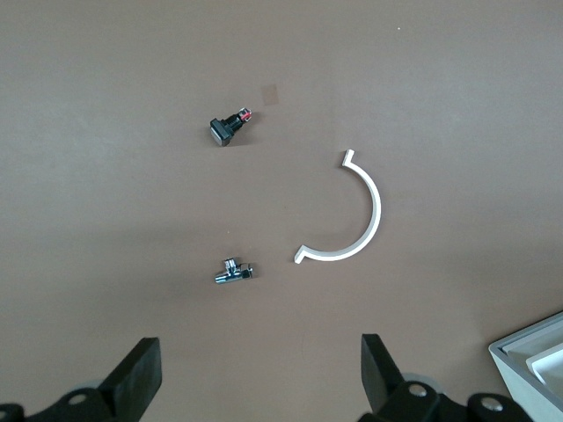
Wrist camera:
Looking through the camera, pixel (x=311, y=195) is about 54.0 cm away.
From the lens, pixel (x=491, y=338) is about 57.2 cm away.
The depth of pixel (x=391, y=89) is 51.4 cm.
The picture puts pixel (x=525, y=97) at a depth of 51.3 cm.
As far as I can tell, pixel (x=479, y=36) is 50.2 cm from the camera.
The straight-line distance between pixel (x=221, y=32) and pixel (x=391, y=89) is 27.0 cm.
